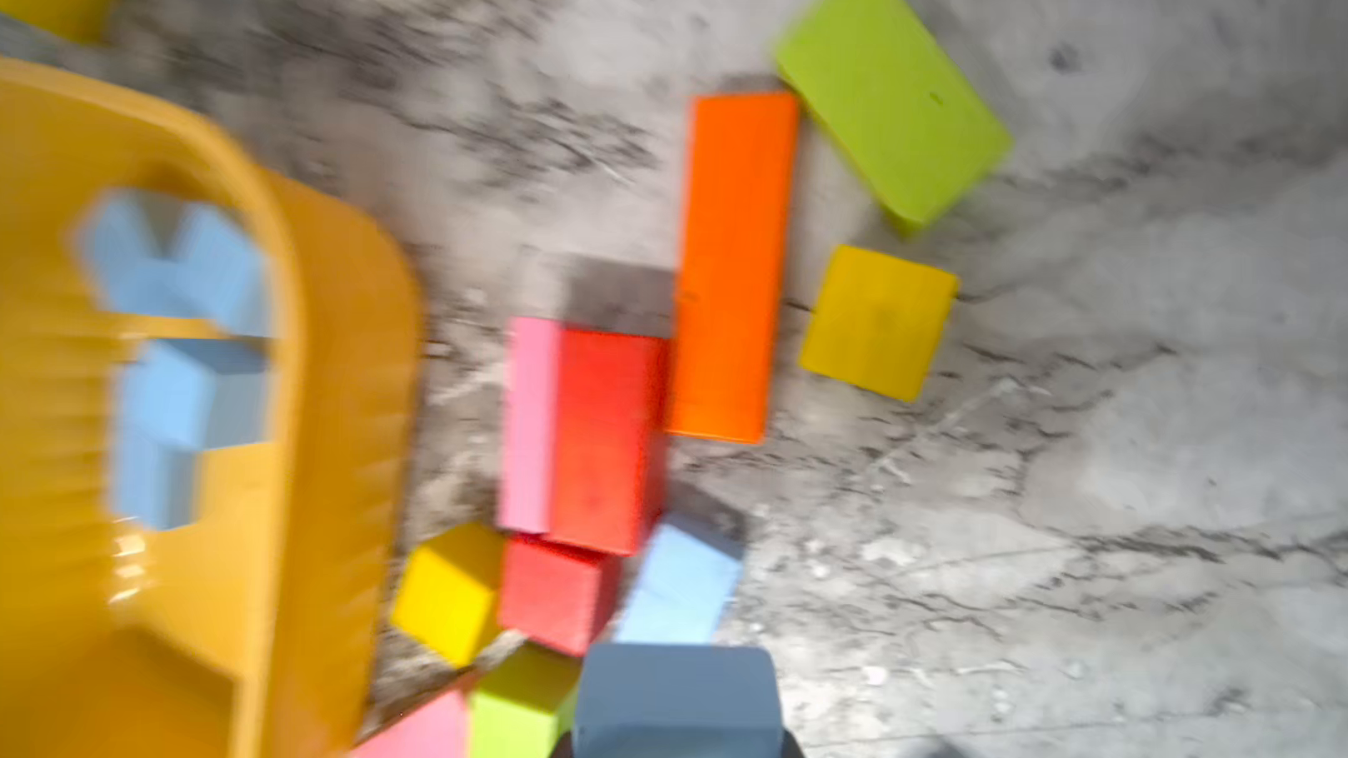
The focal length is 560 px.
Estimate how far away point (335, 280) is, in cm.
15.6
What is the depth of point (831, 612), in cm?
17.9
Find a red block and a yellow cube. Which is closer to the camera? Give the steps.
Red block: pixel (560, 583), depth: about 17.0 cm
Yellow cube: pixel (882, 309), depth: about 13.7 cm
Comparison: 13.7 < 17.0
Answer: yellow cube
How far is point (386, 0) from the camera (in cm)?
19.6
